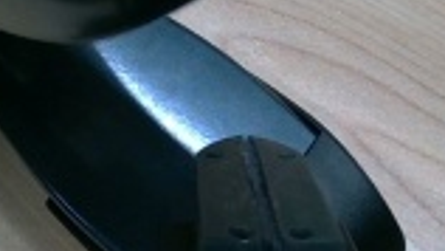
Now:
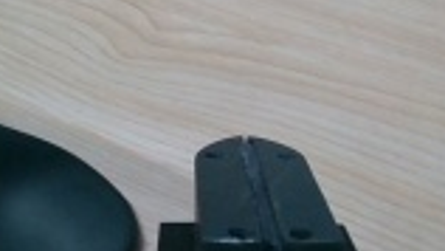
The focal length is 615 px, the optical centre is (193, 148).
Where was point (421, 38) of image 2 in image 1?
out of view
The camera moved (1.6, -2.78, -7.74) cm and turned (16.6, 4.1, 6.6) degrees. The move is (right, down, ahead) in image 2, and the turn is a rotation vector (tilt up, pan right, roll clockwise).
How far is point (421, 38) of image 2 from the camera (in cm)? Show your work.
Match in image 1: out of view, so can't triangulate
Depth: about 28.6 cm
